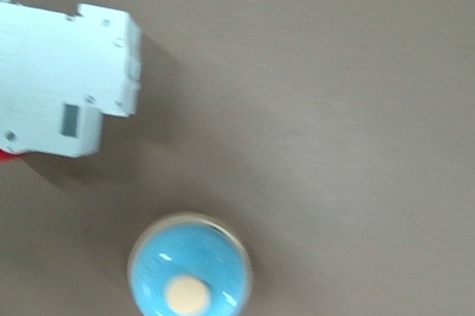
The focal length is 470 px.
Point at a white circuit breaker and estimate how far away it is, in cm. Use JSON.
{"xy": [47, 70], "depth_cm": 20.1}
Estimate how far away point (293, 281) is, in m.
0.265
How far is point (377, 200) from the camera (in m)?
0.258
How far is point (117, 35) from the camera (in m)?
0.202
